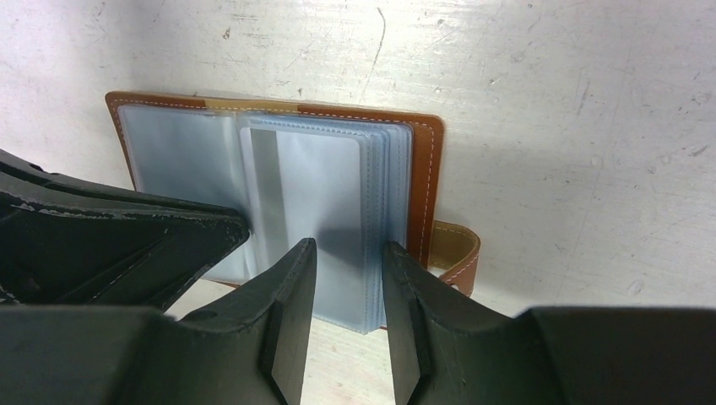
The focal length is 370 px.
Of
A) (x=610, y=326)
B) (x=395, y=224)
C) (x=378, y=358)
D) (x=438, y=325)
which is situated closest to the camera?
(x=610, y=326)

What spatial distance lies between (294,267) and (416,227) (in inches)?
2.34

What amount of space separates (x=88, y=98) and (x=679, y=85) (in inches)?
9.89

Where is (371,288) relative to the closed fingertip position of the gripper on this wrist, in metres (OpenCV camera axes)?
(0.010, 0.019, 0.009)

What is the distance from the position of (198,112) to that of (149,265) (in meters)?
0.068

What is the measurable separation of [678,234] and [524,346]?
12.3 centimetres

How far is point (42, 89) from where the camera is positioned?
0.202 metres

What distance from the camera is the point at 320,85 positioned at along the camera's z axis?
0.143 m

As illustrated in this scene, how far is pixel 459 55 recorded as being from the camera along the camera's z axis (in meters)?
0.121

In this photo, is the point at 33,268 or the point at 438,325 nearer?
the point at 438,325

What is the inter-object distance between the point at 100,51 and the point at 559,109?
20.3 cm

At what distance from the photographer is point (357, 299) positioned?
0.161 metres

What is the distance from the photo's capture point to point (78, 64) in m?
0.185

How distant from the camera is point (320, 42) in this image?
0.445 ft

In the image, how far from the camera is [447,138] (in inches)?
5.24

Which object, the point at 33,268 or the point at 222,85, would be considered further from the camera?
the point at 222,85

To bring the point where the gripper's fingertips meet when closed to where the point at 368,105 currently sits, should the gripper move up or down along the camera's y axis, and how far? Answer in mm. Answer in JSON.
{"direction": "up", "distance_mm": 55}

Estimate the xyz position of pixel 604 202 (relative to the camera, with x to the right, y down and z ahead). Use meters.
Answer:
(0.085, 0.000, 0.123)

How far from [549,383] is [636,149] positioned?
0.114 m

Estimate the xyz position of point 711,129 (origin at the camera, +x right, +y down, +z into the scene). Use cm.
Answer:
(10.3, -2.1, 10.5)

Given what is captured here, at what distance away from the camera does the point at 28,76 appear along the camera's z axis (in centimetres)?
20.2

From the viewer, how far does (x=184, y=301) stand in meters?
0.238

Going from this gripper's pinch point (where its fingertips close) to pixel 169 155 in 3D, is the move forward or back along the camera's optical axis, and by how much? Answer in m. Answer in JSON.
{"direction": "forward", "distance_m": 0.023}

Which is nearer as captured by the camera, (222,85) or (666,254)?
(666,254)

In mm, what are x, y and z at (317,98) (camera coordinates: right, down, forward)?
(-15, -41, 145)

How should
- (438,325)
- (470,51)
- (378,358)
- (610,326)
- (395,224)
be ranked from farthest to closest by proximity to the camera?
(378,358)
(395,224)
(470,51)
(438,325)
(610,326)

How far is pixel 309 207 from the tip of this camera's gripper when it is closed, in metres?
0.023
